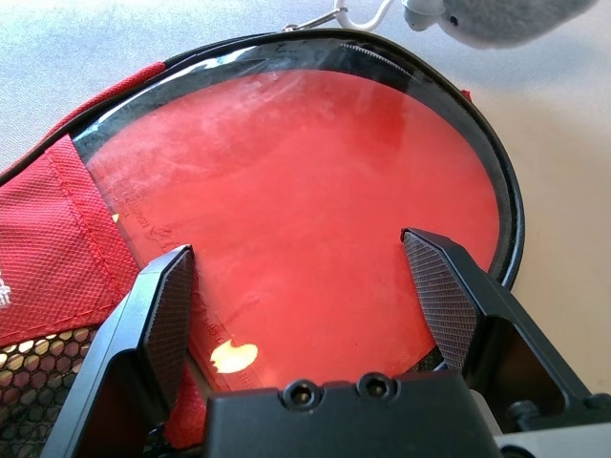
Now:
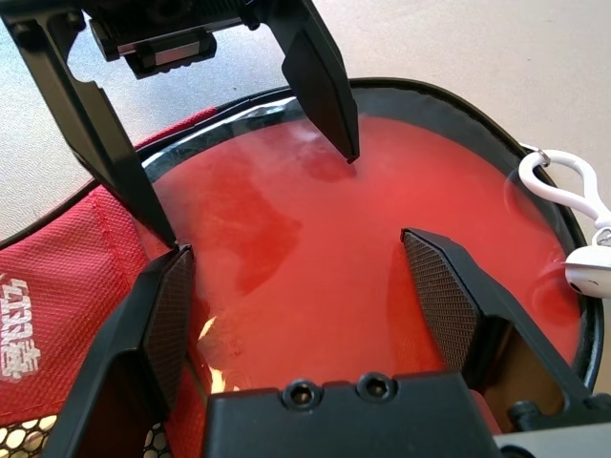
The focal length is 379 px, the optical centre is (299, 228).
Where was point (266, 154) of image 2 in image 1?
[212, 102]
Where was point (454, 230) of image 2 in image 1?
[391, 153]
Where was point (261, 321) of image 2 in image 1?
[216, 245]
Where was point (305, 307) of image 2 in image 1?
[256, 231]
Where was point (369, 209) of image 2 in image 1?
[312, 142]
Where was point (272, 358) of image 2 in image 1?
[228, 276]
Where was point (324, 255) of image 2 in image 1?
[271, 185]
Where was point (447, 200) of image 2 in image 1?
[383, 128]
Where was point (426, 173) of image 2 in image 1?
[363, 106]
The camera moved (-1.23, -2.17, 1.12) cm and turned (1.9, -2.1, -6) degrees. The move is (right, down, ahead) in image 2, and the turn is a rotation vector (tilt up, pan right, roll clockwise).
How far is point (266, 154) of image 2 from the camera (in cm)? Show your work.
Same point in image 1: (212, 102)
Lens distortion: small
Without the rotation = (212, 102) rotated by (-1.9, 2.1, 6) degrees = (240, 109)
Disparity in y = 109 - 154 = -45 px
Pixels from centre = 109 - 228 = -119 px
Depth = (focal length * move down - pixels from centre * move ahead) / disparity = (379 * (-2.17) - (-119) * 1.12) / (-45) = (-822.43 - (-133.28)) / (-45) = -689.15 / (-45) = 15.3 cm
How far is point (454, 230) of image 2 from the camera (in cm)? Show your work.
Same point in image 1: (391, 153)
Lens distortion: small
Without the rotation = (391, 153) rotated by (-1.9, 2.1, 6) degrees = (412, 176)
Disparity in y = 176 - 230 = -54 px
Pixels from centre = 176 - 228 = -52 px
Depth = (focal length * move down - pixels from centre * move ahead) / disparity = (379 * (-2.17) - (-52) * 1.12) / (-54) = (-822.43 - (-58.24)) / (-54) = -764.19 / (-54) = 14.2 cm
